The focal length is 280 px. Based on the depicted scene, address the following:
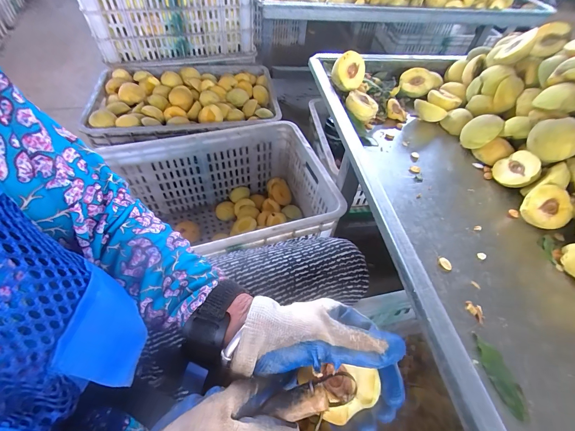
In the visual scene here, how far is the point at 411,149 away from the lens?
0.530 meters

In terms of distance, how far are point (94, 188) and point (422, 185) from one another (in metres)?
0.453

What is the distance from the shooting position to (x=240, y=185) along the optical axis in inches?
34.73

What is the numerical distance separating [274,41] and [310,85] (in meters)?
0.603

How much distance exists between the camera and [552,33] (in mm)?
576

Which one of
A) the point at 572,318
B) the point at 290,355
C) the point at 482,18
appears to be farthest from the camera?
the point at 482,18

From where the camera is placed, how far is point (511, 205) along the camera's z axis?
1.528 ft

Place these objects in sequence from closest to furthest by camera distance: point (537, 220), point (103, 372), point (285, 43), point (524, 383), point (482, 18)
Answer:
point (103, 372), point (524, 383), point (537, 220), point (482, 18), point (285, 43)

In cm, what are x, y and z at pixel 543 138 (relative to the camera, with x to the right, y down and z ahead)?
(40.2, -12.0, 44.4)

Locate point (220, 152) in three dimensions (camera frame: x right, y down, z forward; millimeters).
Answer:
(-183, -170, 771)

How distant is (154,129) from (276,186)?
374mm

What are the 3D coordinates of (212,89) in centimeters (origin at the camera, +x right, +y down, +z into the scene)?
(-23.5, -39.9, 89.2)

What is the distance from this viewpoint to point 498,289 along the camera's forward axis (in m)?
0.358

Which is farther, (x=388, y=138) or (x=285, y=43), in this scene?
(x=285, y=43)

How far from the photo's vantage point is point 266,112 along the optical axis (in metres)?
0.823

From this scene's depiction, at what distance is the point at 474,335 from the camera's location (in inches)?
12.47

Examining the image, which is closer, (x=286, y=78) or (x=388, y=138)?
(x=388, y=138)

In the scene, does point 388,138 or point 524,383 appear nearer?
point 524,383

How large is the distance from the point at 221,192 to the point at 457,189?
64.1 centimetres

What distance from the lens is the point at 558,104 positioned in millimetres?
450

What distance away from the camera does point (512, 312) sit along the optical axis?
342 mm

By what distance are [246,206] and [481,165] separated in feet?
1.971

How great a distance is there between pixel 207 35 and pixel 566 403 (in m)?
1.185
